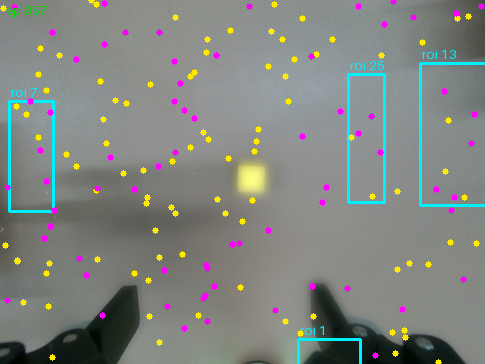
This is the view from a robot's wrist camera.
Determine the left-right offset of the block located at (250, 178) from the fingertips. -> right: 2.5 cm
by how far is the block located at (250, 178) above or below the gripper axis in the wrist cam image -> up: 2.5 cm
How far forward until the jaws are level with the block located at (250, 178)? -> about 37.6 cm
